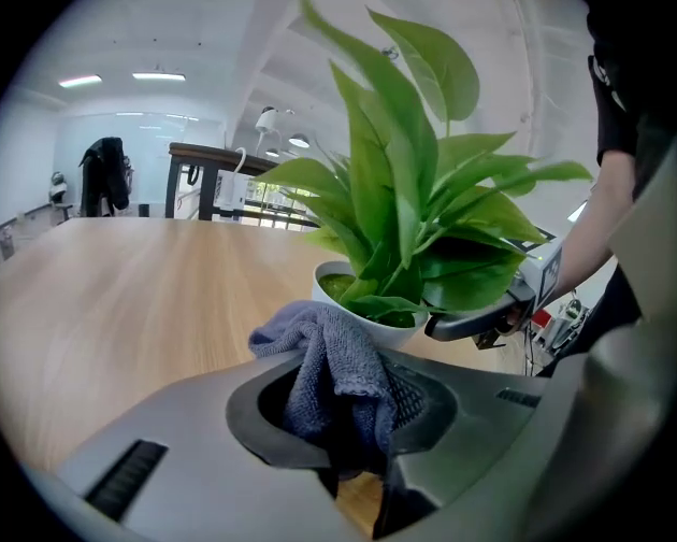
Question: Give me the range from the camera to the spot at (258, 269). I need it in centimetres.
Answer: Estimated at 29.9 centimetres.

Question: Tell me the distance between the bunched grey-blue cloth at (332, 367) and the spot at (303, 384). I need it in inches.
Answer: ~0.7 inches

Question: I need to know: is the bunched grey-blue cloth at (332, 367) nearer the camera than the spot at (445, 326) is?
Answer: Yes.

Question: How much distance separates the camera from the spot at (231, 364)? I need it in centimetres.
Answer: Maybe 12.3 centimetres.

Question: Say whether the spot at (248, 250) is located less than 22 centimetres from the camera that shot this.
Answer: No.

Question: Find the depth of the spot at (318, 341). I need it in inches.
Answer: Somewhere near 3.5 inches.

